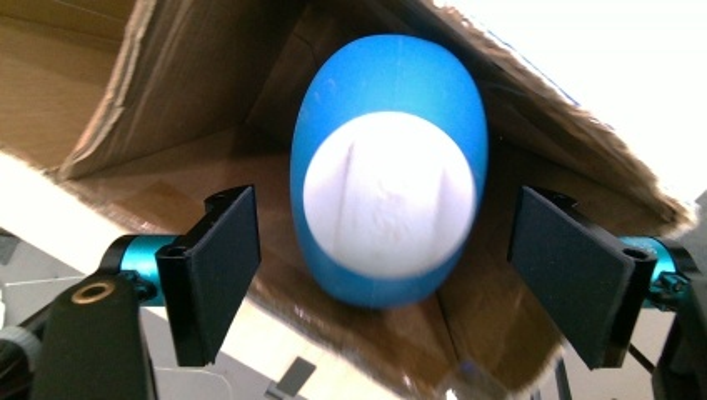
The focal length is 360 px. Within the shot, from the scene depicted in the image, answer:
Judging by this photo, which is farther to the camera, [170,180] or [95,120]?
[170,180]

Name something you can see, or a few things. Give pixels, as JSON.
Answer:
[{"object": "white cap", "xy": [387, 195]}, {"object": "bottle", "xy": [392, 85]}]

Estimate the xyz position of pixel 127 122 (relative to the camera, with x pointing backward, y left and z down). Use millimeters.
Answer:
(-107, 67, -23)

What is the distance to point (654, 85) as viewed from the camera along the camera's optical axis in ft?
0.770

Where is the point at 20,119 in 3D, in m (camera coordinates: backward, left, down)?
(-0.113, 0.104, -0.025)

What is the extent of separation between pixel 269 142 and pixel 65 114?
122mm

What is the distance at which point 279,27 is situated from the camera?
20.5cm

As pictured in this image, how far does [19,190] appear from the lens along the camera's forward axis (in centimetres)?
29.6

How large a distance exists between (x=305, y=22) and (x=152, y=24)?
0.156 m

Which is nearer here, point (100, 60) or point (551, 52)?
point (100, 60)

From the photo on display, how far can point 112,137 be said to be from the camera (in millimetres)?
103

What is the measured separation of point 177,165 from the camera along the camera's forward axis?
0.469 ft

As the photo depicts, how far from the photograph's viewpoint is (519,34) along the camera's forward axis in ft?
0.757

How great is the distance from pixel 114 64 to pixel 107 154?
0.118 metres

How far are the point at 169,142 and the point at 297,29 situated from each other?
128 millimetres

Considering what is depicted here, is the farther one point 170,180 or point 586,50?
point 586,50

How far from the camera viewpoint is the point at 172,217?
0.109 meters

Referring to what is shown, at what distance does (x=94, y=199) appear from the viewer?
0.100m
